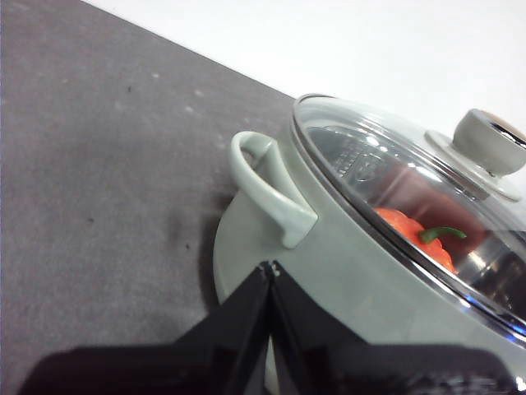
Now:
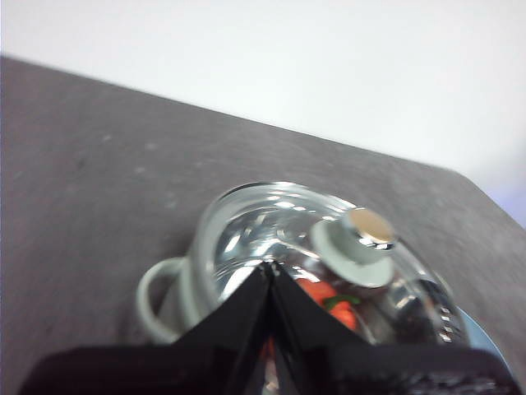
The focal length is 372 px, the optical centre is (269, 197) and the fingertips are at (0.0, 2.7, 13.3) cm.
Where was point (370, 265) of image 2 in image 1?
[505, 172]
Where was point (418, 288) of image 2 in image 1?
[516, 241]
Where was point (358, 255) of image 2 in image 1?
[497, 154]
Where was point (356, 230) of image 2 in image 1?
[496, 122]
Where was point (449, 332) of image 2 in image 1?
out of view
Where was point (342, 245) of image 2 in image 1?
[475, 141]
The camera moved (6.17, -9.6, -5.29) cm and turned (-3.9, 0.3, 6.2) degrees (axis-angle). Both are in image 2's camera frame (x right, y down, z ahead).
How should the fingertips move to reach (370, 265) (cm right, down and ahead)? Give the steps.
In image 1: (505, 172)
Lens distortion: small
With the camera's turn undone = (505, 172) rotated by (3.9, -0.3, -6.2) degrees = (499, 121)
Shift in y = 121 - 265 = -144 px
Pixels from centre = 121 - 197 = -76 px
Depth = (focal length × move down - pixels from centre × move ahead) / shift = (372 × (-9.6) - (-76) × (-5.29)) / (-144) = (-3571.2 - 402.04) / (-144) = -3973.24 / (-144) = 27.6 cm
Right of the camera = (x - centre x) × depth / focal length = (370 - 269) × 27.6 / 372 = 7.5 cm
Down from the camera = (y - centre y) × depth / focal length = (265 - 197) × 27.6 / 372 = 5.0 cm
Offset = (right, down, depth) - fingertips = (7.5, 5.0, 27.6) - (0.0, 2.7, 13.3) = (7.5, 2.3, 14.3) cm
Between the fingers? no
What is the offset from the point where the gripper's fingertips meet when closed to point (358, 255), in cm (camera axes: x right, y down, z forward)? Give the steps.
In image 1: (497, 154)
Lens distortion: small
With the camera's turn undone = (497, 154) rotated by (3.9, -0.3, -6.2) degrees = (490, 104)
Shift in y = 104 - 255 = -151 px
Pixels from centre = 104 - 197 = -93 px
Depth = (focal length × move down - pixels from centre × move ahead) / shift = (372 × (-9.6) - (-93) × (-5.29)) / (-151) = (-3571.2 - 491.97) / (-151) = -4063.17 / (-151) = 26.9 cm
Right of the camera = (x - centre x) × depth / focal length = (358 - 269) × 26.9 / 372 = 6.4 cm
Down from the camera = (y - centre y) × depth / focal length = (255 - 197) × 26.9 / 372 = 4.2 cm
Offset = (right, down, depth) - fingertips = (6.4, 4.2, 26.9) - (0.0, 2.7, 13.3) = (6.4, 1.5, 13.6) cm
Between the fingers? no
